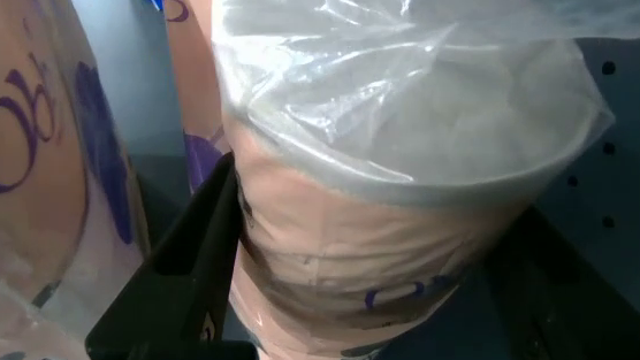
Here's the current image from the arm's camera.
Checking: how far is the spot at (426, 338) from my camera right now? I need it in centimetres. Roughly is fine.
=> Estimated at 21 centimetres.
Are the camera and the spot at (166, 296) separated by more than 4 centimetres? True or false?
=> True
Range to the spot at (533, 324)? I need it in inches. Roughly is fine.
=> Estimated at 3 inches.
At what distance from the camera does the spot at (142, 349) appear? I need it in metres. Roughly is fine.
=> The depth is 0.06 metres.
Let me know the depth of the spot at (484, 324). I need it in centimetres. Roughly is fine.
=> Looks like 22 centimetres.
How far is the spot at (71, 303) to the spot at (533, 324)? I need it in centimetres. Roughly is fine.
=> Looks like 13 centimetres.
